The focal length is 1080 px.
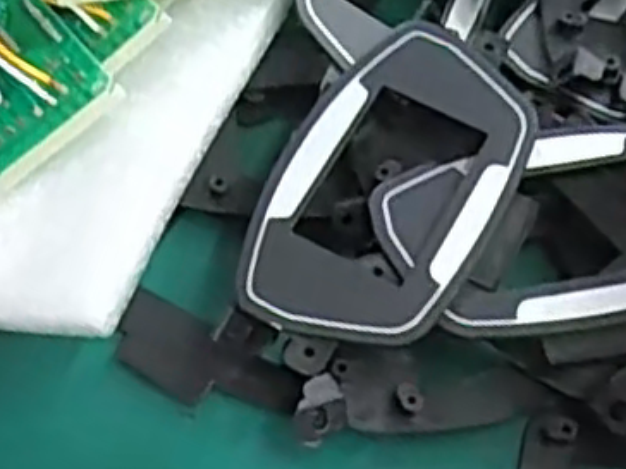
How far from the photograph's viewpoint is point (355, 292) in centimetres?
29.4

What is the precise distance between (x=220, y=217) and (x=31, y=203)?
60 millimetres

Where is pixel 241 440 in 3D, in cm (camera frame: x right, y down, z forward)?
(-1.9, 5.6, 29.2)

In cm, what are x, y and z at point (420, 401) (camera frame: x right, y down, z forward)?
(2.9, 4.4, 28.7)

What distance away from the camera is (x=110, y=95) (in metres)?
0.314

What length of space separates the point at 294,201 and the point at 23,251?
75 millimetres

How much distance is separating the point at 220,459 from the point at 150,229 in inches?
2.54

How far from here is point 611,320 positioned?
288 millimetres

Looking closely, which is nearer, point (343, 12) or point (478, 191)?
point (478, 191)

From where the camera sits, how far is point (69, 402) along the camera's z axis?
29.8cm

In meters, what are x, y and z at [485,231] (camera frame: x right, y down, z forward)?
(0.048, -0.001, 0.297)

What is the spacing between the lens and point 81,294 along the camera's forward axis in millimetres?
275

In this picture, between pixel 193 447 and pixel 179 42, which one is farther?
pixel 179 42

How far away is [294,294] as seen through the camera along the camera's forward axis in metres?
0.293

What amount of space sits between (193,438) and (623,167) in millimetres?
145

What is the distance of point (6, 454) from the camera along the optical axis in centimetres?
29.2

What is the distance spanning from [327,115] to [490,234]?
0.192ft

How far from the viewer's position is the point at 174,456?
290 mm

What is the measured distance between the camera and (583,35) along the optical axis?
338 millimetres

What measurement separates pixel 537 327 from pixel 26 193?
14.6 centimetres
